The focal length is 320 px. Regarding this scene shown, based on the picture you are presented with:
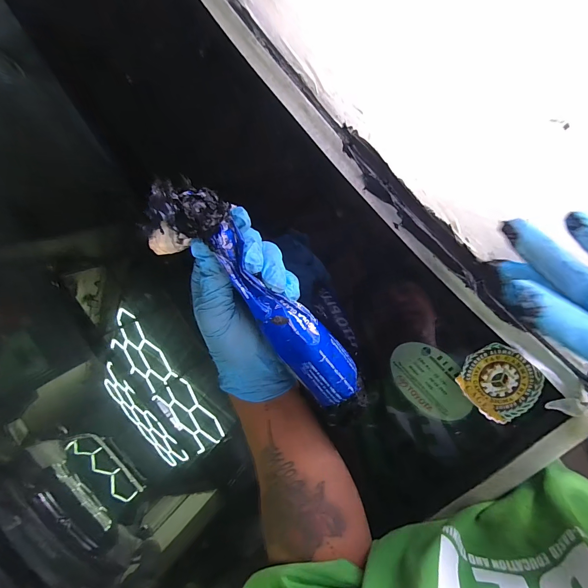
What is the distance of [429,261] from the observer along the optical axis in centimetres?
28.2

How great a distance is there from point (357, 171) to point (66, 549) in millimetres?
1562

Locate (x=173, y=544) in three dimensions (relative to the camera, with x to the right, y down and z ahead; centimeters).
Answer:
(-48.5, 101.6, 128.7)

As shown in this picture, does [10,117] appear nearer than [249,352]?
No

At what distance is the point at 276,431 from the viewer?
0.273 m

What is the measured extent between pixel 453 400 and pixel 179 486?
4.948ft

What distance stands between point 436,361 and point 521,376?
0.234 ft

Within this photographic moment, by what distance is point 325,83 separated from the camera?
0.288m

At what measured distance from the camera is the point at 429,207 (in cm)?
27.6

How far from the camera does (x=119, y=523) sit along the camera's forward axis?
131.5 cm

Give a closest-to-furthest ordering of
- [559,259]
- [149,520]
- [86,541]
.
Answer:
[559,259]
[86,541]
[149,520]

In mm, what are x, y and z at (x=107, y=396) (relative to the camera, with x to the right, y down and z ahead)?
(-803, 446, 1400)

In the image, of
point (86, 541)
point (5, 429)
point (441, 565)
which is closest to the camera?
point (441, 565)

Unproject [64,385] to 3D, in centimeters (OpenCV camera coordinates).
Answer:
(-81.2, 32.6, 115.6)

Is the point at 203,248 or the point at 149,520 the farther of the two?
the point at 149,520

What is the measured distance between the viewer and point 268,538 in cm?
28.2

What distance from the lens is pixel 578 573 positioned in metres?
0.207

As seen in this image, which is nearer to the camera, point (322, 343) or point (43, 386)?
point (322, 343)

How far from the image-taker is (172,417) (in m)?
1.432

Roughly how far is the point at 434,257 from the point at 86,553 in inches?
64.21

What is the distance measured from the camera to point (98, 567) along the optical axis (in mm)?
1241

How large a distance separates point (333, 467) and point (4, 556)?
67.6 cm

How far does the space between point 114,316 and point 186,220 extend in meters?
1.411
